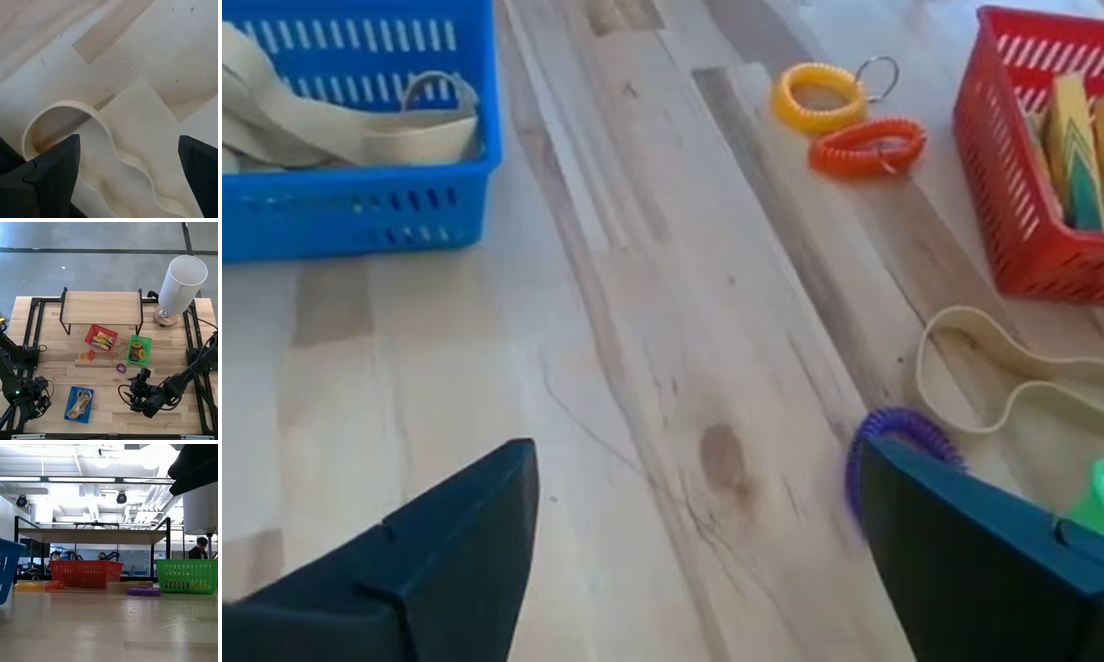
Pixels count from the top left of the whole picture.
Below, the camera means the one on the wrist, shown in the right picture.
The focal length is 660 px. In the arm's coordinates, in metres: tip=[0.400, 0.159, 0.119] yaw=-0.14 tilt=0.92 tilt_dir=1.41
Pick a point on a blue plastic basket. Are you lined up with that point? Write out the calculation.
Blue plastic basket: pixel (314, 219)
Going straight down, the gripper lands at: (668, 608)
Error right in the image ≈ -0.137 m
Error up in the image ≈ 0.130 m
Image right, in the arm's axes = (cos(yaw), sin(yaw)) = (cos(-0.14), sin(-0.14)) = (0.990, -0.140)
Image up, in the arm's axes = (-sin(yaw), cos(yaw)) = (0.140, 0.990)
Move = error right · image right + error up · image up = -0.137 · (0.990, -0.140) + 0.130 · (0.140, 0.990) = (-0.117, 0.148) m
Goal = tip + move = (0.400, 0.159) + (-0.117, 0.148) = (0.283, 0.307) m
Length of the move = √((-0.117)² + 0.148²) = 0.189 m
Lined up (within 0.02 m)? 0.189 ≥ 0.02, so no
